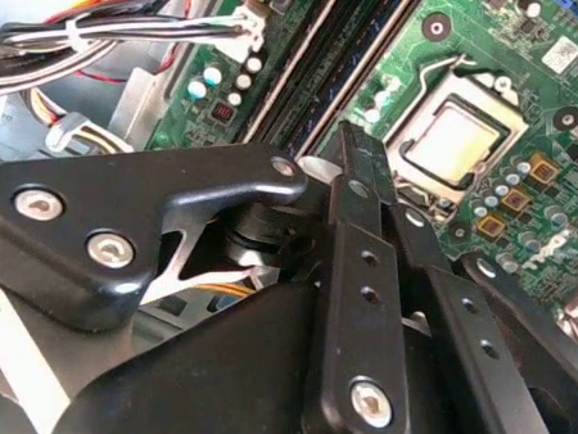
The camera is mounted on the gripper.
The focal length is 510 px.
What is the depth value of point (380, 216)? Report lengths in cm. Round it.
13 cm

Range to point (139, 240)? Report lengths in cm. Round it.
8 cm

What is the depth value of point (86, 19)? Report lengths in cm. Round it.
16 cm

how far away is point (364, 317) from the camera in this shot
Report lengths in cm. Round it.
8 cm

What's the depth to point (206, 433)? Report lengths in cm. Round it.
6 cm

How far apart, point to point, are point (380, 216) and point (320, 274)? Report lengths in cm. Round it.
4 cm

